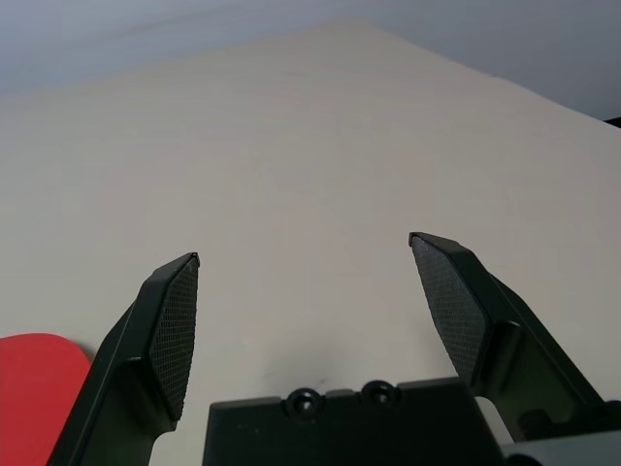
The point at (460,236) is how far from the camera in cm? Tell me briefly.
Answer:
Roughly 25.9 cm.
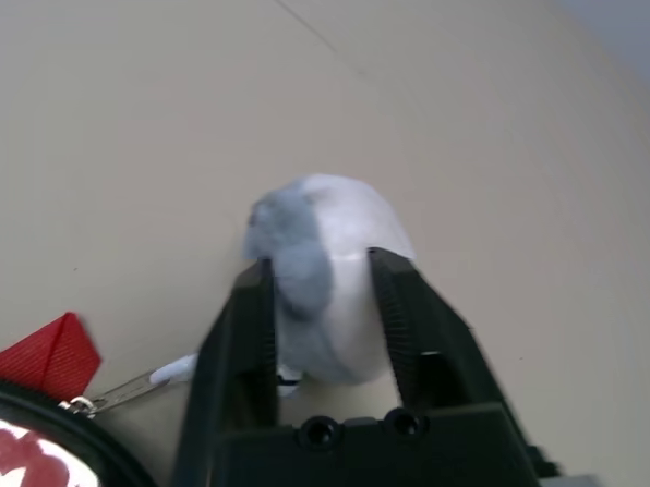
The point at (260,186) is how far from the camera in cm? Tell me briefly.
Answer:
Roughly 19.4 cm.
